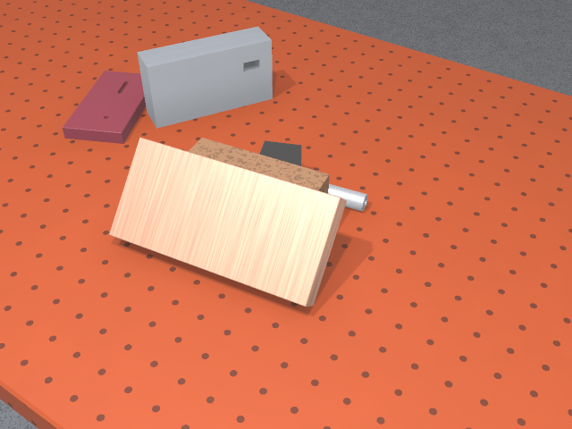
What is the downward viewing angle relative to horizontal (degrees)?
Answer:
42°
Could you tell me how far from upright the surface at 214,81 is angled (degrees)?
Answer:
0°
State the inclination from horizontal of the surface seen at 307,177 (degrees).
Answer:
0°
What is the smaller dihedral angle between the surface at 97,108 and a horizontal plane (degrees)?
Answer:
0°
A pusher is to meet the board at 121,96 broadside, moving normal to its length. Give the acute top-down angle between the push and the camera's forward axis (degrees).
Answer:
81°
